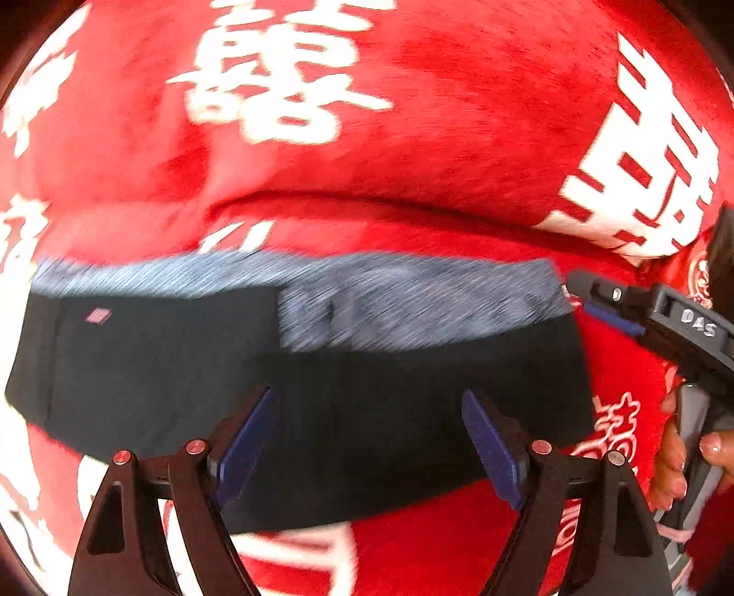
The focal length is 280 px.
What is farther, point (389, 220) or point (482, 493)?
point (389, 220)

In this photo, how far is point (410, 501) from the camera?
168 millimetres

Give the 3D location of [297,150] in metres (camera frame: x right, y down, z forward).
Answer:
(-0.054, -0.121, 0.182)

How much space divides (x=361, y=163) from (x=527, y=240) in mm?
205

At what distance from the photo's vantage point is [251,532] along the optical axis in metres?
0.147

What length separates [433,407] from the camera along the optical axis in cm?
18.7

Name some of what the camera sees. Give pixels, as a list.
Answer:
- small tag (97,315)

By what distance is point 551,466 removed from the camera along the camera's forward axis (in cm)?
6.2

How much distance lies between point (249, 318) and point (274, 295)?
0.026m

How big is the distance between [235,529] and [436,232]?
0.312 metres

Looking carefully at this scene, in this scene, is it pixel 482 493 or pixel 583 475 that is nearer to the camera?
pixel 583 475

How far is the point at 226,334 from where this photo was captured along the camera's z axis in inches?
7.59

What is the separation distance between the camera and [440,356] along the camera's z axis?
19.8 cm

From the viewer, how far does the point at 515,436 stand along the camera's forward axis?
80 millimetres

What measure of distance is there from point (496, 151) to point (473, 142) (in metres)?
0.021

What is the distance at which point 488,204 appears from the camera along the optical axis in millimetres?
228

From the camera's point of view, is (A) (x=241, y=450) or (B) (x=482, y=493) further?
(B) (x=482, y=493)

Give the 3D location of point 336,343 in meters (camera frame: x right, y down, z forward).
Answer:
(-0.023, 0.022, 0.198)
